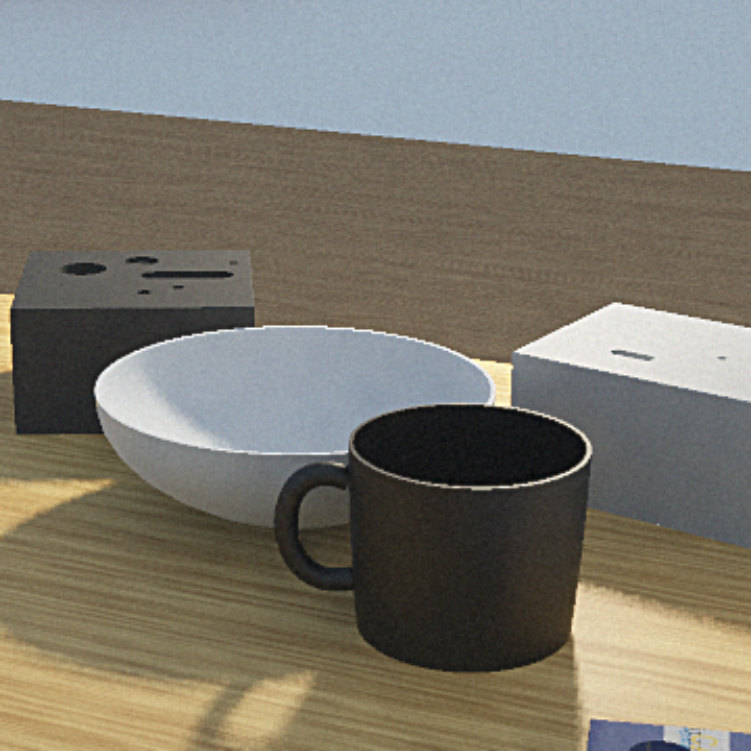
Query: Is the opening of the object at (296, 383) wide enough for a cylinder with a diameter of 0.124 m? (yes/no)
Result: yes
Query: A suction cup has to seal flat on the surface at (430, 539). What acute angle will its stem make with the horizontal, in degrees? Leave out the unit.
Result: 2
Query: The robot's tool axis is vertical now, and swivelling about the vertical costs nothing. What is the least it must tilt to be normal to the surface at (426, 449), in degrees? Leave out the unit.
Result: 88
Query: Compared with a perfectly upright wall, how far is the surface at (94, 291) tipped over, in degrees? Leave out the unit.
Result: 90
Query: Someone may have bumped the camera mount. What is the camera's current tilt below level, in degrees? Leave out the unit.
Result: 18
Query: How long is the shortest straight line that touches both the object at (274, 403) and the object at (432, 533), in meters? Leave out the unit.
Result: 0.007
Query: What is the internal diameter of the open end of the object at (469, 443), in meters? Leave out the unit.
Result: 0.094
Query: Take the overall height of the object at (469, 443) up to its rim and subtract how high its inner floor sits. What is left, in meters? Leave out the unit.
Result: 0.074
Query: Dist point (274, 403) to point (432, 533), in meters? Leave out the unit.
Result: 0.262
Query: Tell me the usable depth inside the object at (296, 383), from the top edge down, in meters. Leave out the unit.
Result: 0.057
